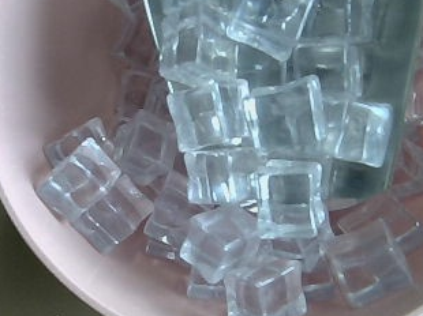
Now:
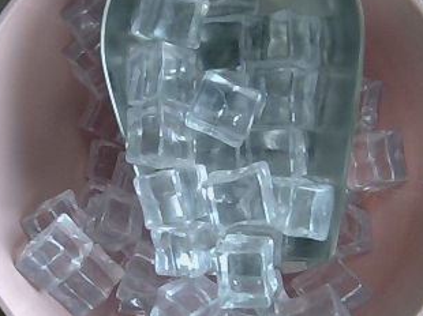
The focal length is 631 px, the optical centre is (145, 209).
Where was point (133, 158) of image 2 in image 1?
[167, 71]
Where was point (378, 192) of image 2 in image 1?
out of view
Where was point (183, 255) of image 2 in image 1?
[220, 184]
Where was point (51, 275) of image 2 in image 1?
[74, 204]
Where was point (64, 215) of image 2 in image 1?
[91, 140]
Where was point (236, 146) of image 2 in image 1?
[283, 59]
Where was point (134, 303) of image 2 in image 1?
[164, 240]
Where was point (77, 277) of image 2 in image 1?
[102, 206]
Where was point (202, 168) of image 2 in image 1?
[244, 83]
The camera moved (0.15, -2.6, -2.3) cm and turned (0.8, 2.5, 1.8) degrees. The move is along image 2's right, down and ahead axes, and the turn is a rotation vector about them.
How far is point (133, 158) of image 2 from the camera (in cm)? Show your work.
Same point in image 1: (167, 71)
Lens distortion: small
Corrected for the turn = (167, 71) rotated by (-0.8, -2.5, -1.8) degrees = (135, 80)
Shift in y = 80 - 158 = -78 px
Pixels from centre = 80 - 209 = -129 px
Depth = (focal length · move down - pixels from centre · move ahead) / shift = (631 · (-2.6) - (-129) · (-2.3)) / (-78) = (-1640.6 - 296.7) / (-78) = -1937.3 / (-78) = 24.8 cm
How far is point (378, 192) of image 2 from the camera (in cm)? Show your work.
Same point in image 1: out of view, so can't triangulate
Depth ≈ 29.3 cm
